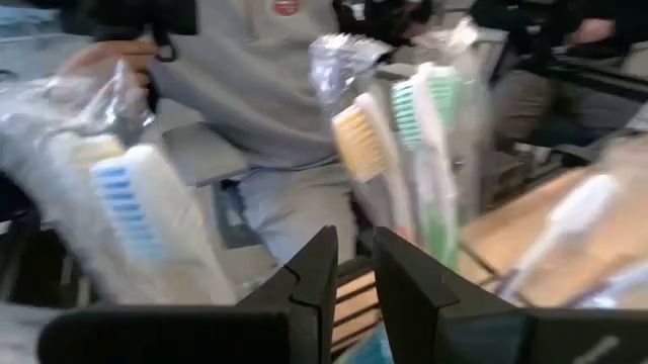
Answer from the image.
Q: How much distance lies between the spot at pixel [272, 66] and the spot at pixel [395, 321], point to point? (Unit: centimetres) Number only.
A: 64.0
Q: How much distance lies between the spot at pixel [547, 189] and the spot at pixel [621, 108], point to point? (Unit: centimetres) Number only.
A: 41.9
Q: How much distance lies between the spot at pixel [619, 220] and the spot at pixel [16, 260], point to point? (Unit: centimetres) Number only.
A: 56.0
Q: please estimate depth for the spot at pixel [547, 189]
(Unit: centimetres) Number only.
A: 36.6
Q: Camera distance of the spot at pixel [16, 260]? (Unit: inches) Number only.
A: 11.2
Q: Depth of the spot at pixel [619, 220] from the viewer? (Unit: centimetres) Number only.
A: 32.2
